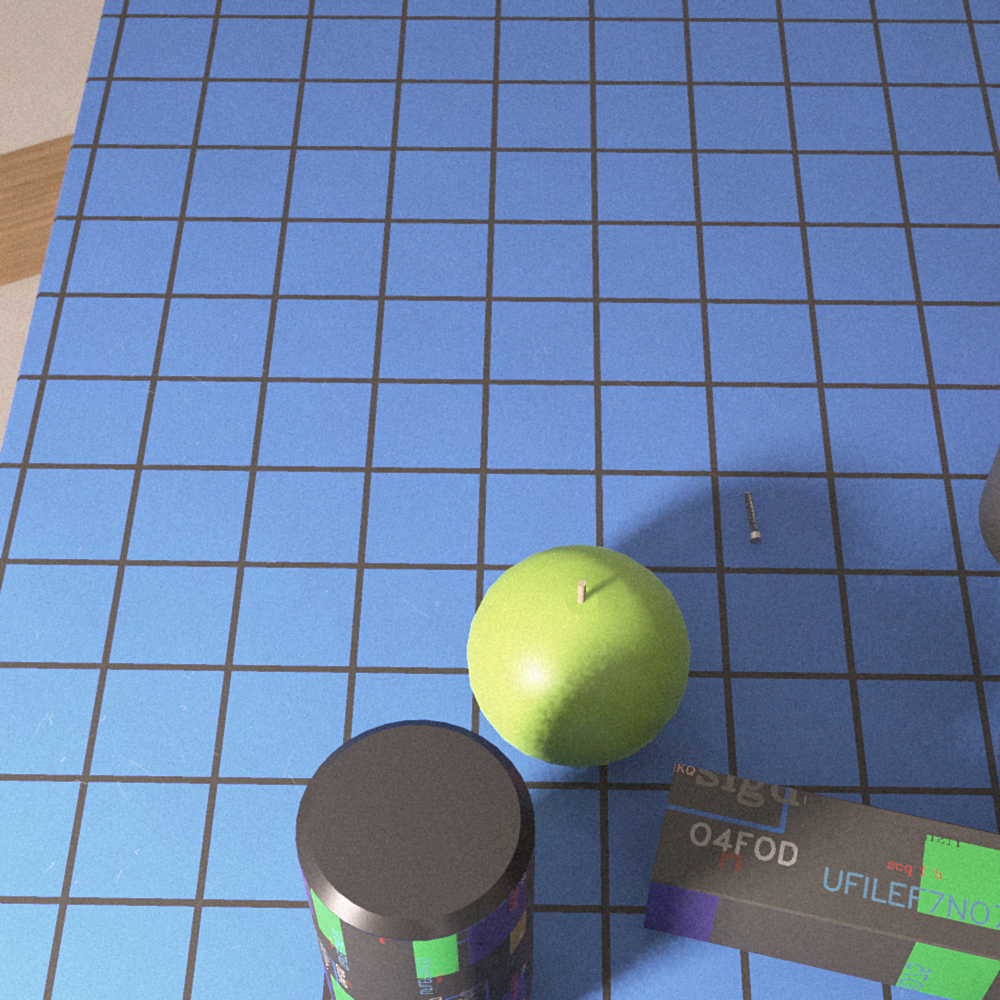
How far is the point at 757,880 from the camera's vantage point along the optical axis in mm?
562

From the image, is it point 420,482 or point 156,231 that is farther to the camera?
point 156,231

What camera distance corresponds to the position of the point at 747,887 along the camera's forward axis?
1.841ft

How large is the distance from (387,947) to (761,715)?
212 millimetres

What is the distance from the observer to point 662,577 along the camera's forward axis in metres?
0.676

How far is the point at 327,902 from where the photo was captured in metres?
0.475

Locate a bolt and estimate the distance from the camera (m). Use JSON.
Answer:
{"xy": [752, 520], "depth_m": 0.687}

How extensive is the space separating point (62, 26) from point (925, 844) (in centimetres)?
151.0

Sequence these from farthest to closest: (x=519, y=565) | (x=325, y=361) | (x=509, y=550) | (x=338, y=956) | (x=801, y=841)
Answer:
(x=325, y=361)
(x=509, y=550)
(x=519, y=565)
(x=801, y=841)
(x=338, y=956)

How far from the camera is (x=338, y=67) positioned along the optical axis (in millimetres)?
847

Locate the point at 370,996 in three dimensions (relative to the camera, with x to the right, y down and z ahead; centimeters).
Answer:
(-3.7, 14.3, 51.3)

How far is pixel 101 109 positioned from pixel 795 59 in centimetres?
32.9

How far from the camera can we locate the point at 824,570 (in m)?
0.678

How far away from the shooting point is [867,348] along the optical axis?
2.435 ft

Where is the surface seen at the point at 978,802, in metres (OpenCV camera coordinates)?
(0.167, 0.106, 0.621)

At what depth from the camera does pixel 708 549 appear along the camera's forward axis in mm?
684

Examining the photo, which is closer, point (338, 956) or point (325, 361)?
point (338, 956)

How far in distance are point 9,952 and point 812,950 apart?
0.869 ft
